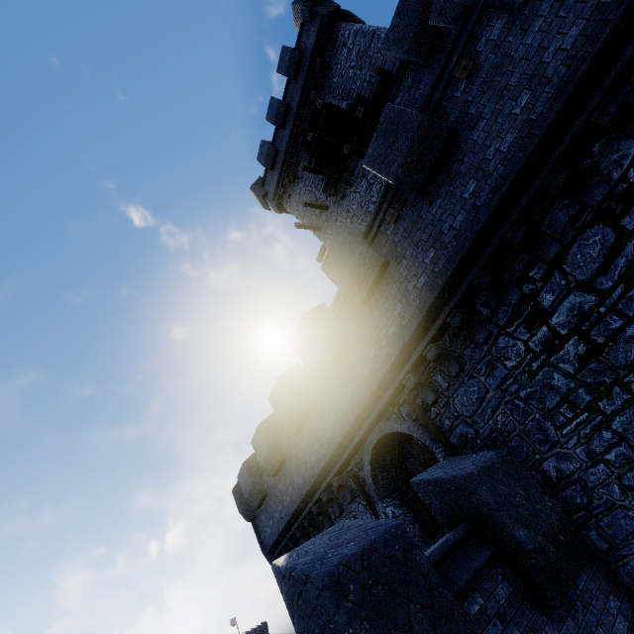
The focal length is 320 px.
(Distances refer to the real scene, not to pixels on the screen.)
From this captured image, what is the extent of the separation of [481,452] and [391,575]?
357cm

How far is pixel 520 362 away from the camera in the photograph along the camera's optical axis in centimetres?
615

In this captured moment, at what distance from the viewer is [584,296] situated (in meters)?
5.31

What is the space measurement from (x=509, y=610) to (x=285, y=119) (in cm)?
2237

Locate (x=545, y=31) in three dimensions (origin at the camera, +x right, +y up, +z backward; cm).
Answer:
(369, 462, -512)

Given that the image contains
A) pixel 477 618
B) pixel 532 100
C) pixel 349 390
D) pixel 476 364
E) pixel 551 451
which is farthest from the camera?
pixel 349 390

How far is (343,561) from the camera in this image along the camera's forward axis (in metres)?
3.52

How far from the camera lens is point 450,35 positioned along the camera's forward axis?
9156 millimetres

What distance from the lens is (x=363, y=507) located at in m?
9.98

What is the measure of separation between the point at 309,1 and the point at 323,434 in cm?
2127

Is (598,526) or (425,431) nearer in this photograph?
(598,526)

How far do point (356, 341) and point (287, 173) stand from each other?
44.8 feet

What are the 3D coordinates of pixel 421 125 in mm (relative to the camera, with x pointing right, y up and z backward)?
(2128, 3902, -6453)

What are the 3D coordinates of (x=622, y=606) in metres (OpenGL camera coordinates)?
(4.62, -4.38, -4.79)

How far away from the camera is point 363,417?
9.12 meters

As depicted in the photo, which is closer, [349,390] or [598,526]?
[598,526]

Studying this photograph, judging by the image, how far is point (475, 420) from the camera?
692cm

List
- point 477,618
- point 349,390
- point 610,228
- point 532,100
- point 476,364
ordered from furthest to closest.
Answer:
1. point 349,390
2. point 476,364
3. point 532,100
4. point 610,228
5. point 477,618

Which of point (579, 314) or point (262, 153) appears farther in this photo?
point (262, 153)

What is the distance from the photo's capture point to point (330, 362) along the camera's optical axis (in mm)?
9617

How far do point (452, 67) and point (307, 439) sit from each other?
11.1 meters

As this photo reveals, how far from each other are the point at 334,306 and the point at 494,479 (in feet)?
19.7

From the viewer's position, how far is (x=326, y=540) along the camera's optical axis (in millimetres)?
4375
